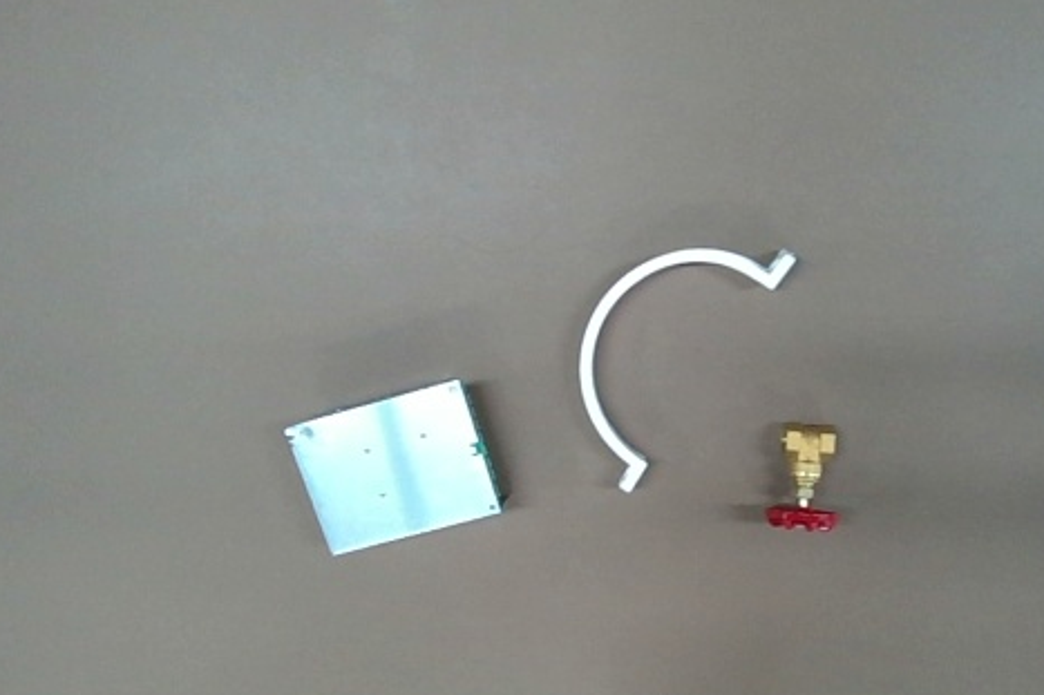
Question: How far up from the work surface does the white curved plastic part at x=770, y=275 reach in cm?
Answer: Its top is 2.4 centimetres up.

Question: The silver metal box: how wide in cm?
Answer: Around 13.1 centimetres, I'd say.

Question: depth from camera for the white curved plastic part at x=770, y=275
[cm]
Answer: Looks like 57.8 centimetres.

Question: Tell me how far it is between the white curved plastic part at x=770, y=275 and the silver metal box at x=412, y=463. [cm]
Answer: Roughly 27.7 centimetres.

